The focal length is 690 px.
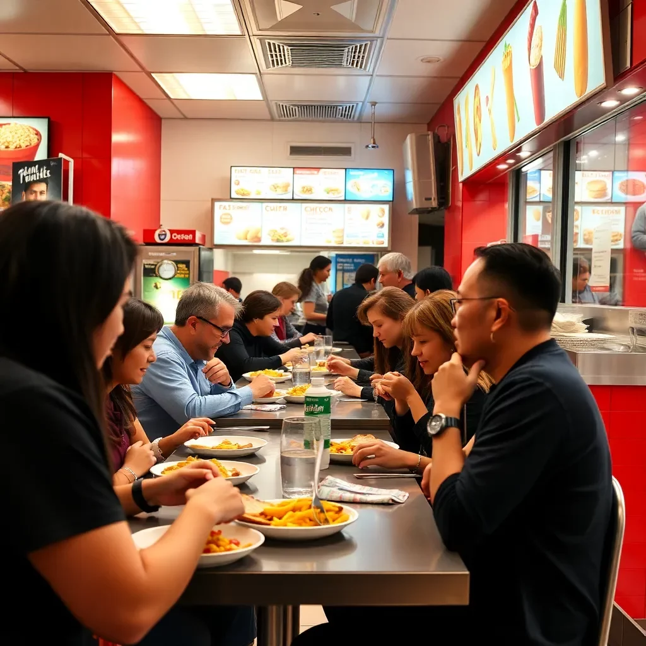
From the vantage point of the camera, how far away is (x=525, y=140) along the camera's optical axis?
4.62m

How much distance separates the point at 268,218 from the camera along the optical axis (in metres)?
8.36

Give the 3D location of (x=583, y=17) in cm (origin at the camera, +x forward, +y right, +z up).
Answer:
(330, 124, 146)

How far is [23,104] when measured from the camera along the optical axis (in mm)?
6859

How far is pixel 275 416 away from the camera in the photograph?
2.91 meters

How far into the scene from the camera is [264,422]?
2805 millimetres

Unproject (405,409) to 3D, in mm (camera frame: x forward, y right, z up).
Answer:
(2828, 339, -352)

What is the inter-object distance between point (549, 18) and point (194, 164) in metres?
5.85

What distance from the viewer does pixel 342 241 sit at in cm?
838

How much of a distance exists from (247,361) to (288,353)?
19.4 inches

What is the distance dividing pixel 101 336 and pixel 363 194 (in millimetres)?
7529

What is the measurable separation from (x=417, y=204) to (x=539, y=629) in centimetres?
653

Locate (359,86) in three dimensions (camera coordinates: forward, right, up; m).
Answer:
(7.09, 0.38, 2.43)

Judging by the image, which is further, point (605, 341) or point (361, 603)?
point (605, 341)

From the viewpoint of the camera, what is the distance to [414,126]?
28.9 ft

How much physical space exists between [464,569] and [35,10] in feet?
18.0

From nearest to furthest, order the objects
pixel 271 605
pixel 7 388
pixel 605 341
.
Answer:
pixel 7 388 → pixel 271 605 → pixel 605 341

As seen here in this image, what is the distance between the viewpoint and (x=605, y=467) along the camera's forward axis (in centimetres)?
145

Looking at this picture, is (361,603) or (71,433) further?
(361,603)

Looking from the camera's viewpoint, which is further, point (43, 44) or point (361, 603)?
point (43, 44)

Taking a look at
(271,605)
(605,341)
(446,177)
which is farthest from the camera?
(446,177)

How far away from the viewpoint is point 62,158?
21.4ft

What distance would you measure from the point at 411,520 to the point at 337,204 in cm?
704
